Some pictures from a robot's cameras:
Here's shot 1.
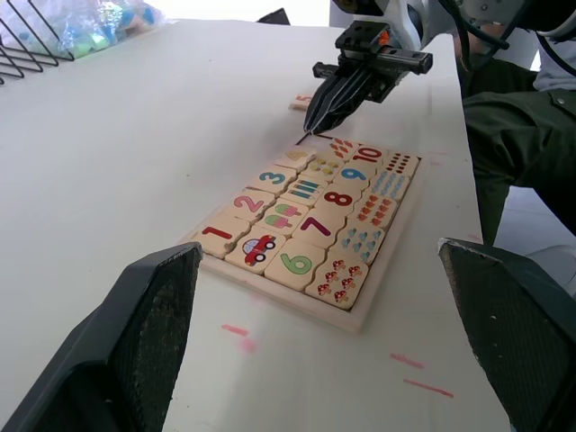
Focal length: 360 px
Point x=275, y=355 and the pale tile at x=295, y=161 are 7.0 inches apart.
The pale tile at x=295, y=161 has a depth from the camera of 12.3 inches.
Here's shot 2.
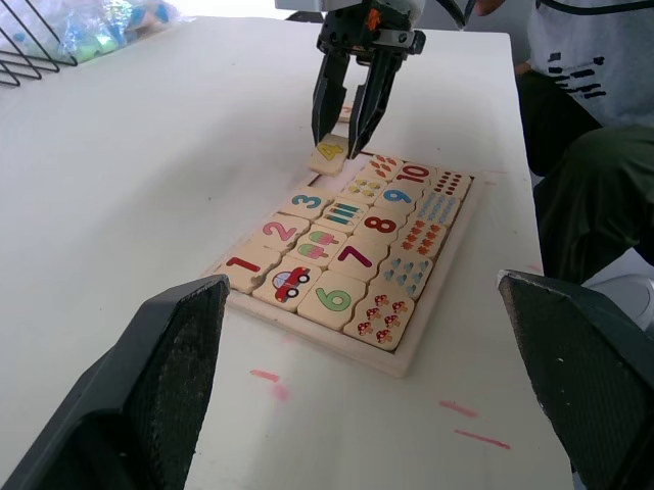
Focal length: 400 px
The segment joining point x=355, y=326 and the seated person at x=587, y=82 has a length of 33.8 inches.
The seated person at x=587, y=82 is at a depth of 31.4 inches.
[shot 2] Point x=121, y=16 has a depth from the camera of 24.1 inches.
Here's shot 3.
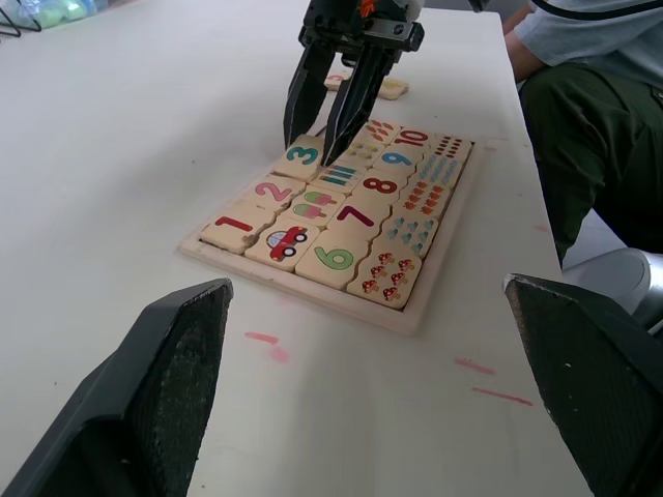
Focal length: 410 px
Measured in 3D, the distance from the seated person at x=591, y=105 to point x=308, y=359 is 27.1 inches.
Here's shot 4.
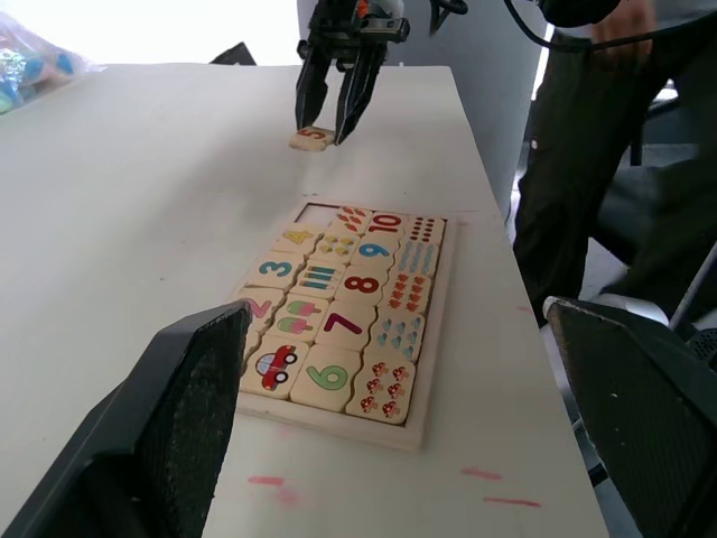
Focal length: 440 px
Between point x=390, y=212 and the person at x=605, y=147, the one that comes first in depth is point x=390, y=212.
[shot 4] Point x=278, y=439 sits 7.7 inches from the camera.
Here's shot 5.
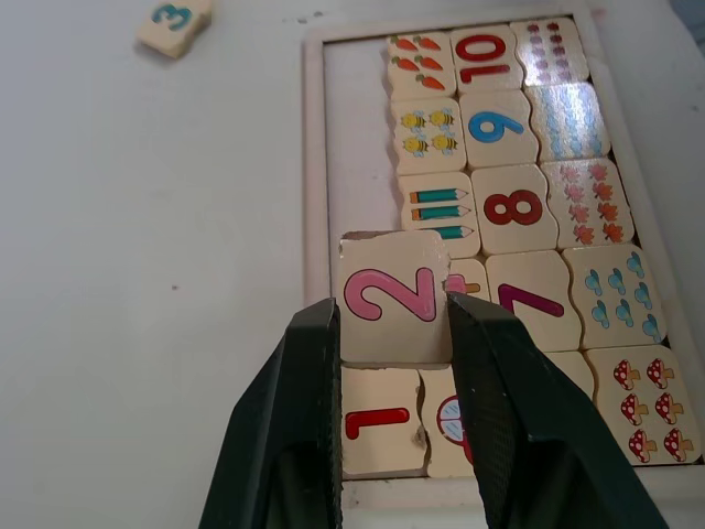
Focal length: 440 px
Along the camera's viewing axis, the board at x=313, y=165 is 7.0 inches out.
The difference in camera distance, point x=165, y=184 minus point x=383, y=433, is 1.7 inches.
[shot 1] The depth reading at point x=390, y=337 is 7.3 inches.
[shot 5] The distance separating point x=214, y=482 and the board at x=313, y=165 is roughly 5.5 inches.
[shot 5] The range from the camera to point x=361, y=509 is 5.4 inches.
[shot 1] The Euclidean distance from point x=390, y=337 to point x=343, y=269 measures 1.9 inches.
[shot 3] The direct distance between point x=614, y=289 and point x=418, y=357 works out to 11.9 inches.
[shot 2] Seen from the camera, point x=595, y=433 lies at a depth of 2.7 inches.
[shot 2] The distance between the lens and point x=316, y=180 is 12.7 inches.
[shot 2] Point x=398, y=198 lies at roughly 11.6 inches from the camera.
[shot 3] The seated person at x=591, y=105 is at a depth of 25.2 inches.
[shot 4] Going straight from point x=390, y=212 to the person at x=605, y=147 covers 23.9 inches.
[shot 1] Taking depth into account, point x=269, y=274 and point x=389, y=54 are 8.3 inches apart.
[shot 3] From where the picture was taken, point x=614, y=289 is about 14.7 inches away.
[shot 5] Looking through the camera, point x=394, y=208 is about 6.6 inches away.
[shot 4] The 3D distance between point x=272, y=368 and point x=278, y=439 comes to 1.5 inches.
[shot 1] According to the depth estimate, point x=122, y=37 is 25.0 inches from the camera.
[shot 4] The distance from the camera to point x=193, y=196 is 14.7 inches.
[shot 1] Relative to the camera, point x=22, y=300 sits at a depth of 8.0 inches.
